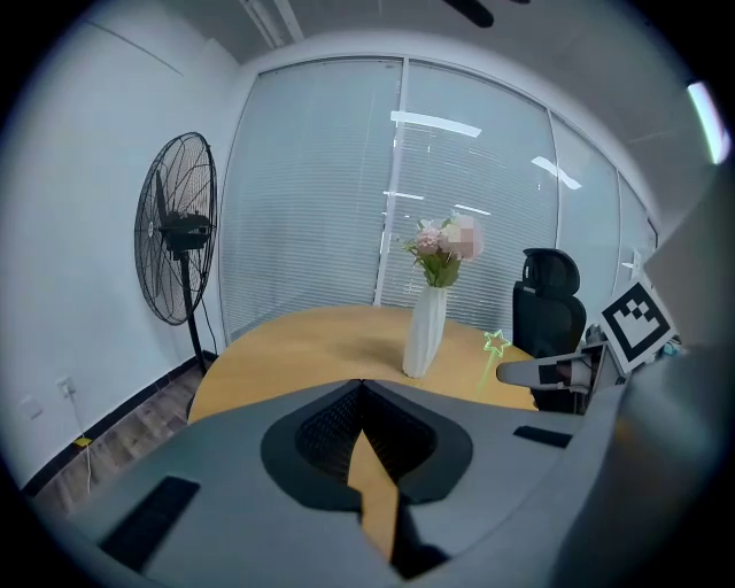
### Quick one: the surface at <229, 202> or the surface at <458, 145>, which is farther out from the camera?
The surface at <229, 202>.

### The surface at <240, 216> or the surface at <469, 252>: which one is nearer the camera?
The surface at <469, 252>.

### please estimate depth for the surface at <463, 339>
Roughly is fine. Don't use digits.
Six hundred fourteen millimetres.

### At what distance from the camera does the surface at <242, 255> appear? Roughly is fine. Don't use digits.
Nine hundred seventy-three millimetres.

